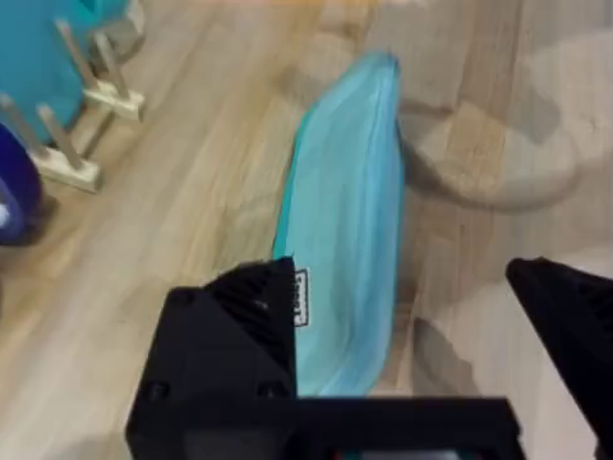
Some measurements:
Depth check: is the bag at 346,217 in front of the rack at 86,116 from the camera's point of view? Yes or no?

Yes

depth check: point 528,72 beyond point 476,303? Yes or no?

Yes

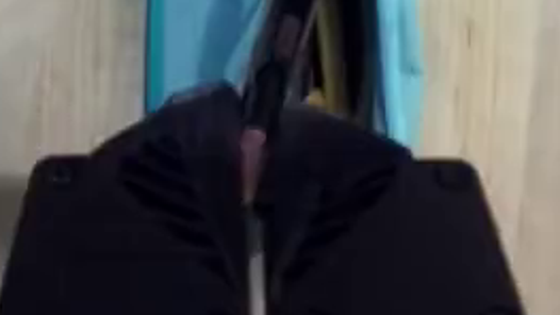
Depth check: is point 86,103 in front of point 222,105 from the camera's point of view? Yes or no?

No

depth check: point 182,237 beyond point 169,11? Yes or no?

No

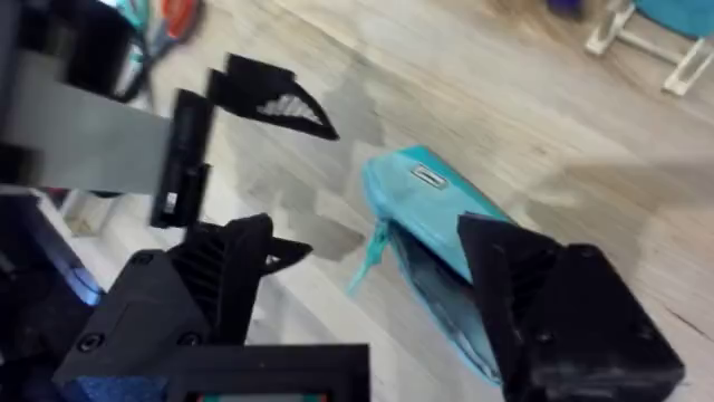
Depth check: is the bag at 441,251 in front of point 582,51 from the camera's point of view? Yes or no?

Yes

depth check: point 22,142 beyond point 684,187? Yes or no?

No

